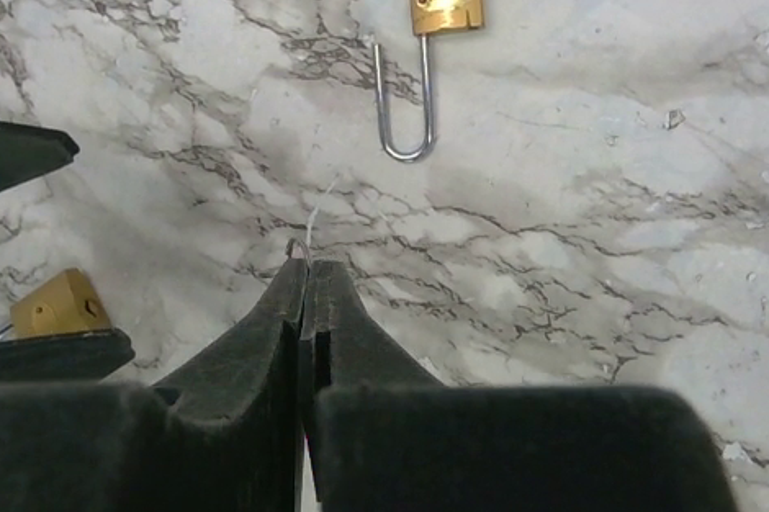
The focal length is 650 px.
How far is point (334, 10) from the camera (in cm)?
29.2
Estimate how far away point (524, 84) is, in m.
0.272
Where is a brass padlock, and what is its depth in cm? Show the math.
Location: (64, 305)
Endpoints: (11, 308), (97, 297)
Size in the image = sqrt((97 - 11)^2 + (308 - 297)^2) = 87 px
Actual size ≈ 4.3 cm
Distance = focal length * actual size / size in the image = 650 * 4.3 / 87 = 32.1 cm
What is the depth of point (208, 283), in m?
0.306
